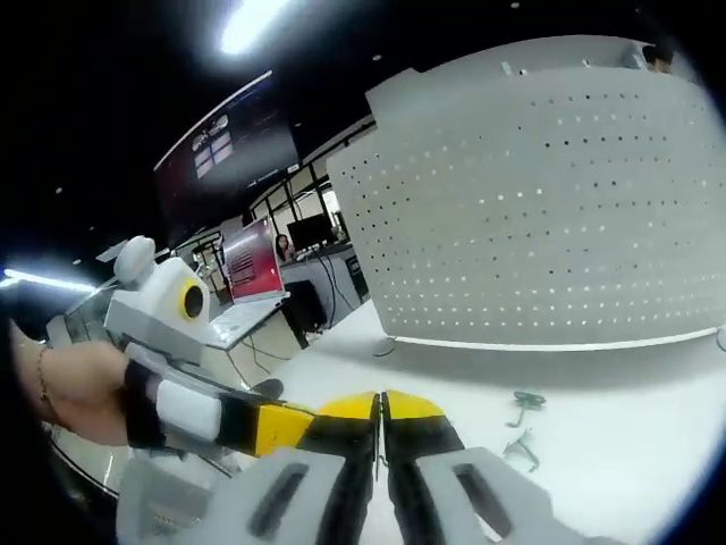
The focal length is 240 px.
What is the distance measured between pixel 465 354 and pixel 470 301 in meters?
0.094

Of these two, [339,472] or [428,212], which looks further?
[428,212]

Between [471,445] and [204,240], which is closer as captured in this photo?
[471,445]

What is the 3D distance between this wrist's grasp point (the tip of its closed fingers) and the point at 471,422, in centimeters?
18.9

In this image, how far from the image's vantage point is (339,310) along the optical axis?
8.283 feet

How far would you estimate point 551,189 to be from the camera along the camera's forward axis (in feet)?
0.685

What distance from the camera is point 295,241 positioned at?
2.756 metres

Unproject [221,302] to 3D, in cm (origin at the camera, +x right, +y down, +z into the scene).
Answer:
(-300.3, 45.7, 392.0)

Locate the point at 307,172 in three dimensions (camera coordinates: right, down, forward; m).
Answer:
(-1.452, -2.241, 4.531)

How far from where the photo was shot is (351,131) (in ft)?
11.429

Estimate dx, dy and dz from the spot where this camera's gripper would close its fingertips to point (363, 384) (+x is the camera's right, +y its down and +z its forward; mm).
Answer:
(-34, 123, 251)

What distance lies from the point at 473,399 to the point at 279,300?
546 mm

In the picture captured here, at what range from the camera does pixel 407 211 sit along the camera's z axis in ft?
1.122

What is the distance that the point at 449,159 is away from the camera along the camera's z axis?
10.64 inches

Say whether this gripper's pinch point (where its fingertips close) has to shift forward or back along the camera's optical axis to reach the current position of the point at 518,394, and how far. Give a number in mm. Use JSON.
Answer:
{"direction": "forward", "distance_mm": 107}

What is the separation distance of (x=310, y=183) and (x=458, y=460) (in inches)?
204.64

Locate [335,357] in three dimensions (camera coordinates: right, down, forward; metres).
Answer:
(-0.090, 0.168, 0.490)

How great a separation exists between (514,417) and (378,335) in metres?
0.349

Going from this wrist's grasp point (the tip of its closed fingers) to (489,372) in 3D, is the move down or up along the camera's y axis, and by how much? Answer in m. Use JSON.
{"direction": "down", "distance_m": 0.081}

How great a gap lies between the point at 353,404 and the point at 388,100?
334.3 cm

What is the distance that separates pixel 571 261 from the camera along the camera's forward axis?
0.225m

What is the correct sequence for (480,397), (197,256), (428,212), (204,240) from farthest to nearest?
(204,240)
(197,256)
(428,212)
(480,397)

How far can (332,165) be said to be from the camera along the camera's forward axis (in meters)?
0.383

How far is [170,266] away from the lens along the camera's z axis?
0.112 meters

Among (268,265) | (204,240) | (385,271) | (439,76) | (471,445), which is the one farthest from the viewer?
(204,240)

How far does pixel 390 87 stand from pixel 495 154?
312.8cm

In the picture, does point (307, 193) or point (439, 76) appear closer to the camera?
point (439, 76)
